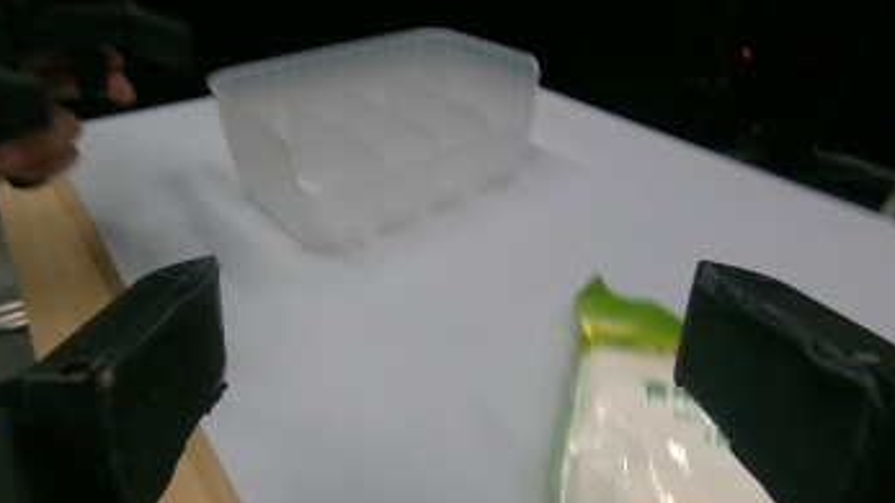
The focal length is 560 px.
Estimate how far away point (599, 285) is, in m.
0.335
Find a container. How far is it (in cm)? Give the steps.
Location: (375, 127)
Edge pixels: (236, 169), (533, 103)
Size in pixels = √((533 - 236)² + (169 - 103)²) = 304 px
Physical size ≈ 24.6 cm
Distance from the camera = focal length · physical size / size in pixels = 560 · 24.6 / 304 = 45.3 cm
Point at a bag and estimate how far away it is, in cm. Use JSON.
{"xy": [651, 457], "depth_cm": 23.5}
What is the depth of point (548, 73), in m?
1.677
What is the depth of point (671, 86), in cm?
156.9
